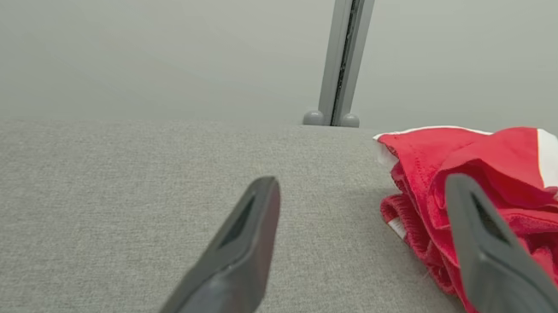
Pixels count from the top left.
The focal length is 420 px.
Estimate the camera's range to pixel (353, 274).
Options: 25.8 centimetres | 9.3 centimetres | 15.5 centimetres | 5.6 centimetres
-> 25.8 centimetres
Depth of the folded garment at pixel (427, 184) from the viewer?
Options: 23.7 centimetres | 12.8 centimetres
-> 23.7 centimetres
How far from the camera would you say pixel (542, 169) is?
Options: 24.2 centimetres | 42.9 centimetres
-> 24.2 centimetres
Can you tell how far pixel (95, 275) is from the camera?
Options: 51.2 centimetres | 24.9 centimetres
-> 24.9 centimetres
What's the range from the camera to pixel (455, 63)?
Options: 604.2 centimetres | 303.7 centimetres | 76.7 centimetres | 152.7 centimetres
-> 76.7 centimetres
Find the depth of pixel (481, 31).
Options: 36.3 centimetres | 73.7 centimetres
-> 73.7 centimetres
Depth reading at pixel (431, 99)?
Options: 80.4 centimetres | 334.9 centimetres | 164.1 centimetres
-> 80.4 centimetres
